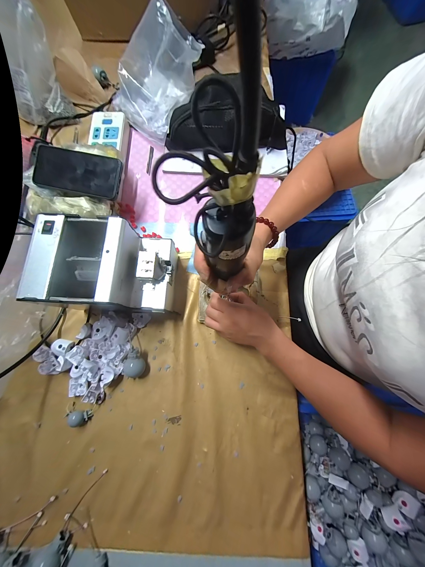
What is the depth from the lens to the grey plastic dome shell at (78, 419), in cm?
34.2
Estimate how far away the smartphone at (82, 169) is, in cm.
37.1
